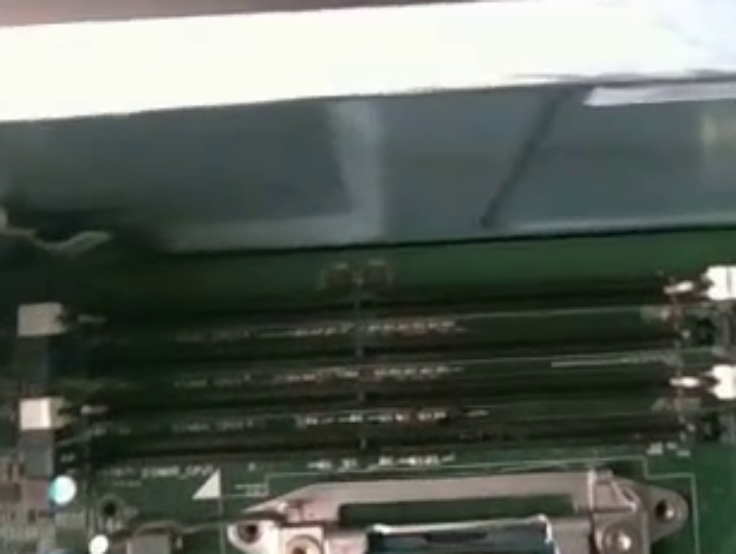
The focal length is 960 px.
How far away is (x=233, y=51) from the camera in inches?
2.77

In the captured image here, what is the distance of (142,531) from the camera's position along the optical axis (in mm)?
208

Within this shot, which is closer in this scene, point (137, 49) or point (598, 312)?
point (137, 49)

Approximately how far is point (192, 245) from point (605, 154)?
102 millimetres

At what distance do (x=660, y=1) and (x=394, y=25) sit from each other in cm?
1.9

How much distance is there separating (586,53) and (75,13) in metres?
0.037

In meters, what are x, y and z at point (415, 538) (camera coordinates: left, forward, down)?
(-0.011, 0.208, 0.058)

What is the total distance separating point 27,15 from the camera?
0.071m

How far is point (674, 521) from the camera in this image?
210 millimetres

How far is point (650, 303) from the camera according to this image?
21.3cm

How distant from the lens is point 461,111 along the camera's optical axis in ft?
0.380

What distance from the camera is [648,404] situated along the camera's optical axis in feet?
0.693

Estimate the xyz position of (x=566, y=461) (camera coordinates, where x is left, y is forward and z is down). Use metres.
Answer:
(-0.045, 0.212, 0.042)

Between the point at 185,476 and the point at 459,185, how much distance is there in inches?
3.94

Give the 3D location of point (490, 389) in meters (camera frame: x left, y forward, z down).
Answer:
(-0.027, 0.213, 0.025)

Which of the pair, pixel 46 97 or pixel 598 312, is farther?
pixel 598 312

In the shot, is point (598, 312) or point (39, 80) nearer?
point (39, 80)

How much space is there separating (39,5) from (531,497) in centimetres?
16.7

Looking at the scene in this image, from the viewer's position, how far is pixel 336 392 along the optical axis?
214 mm

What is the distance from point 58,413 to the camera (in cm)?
20.0

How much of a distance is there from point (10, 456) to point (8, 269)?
4.3 centimetres
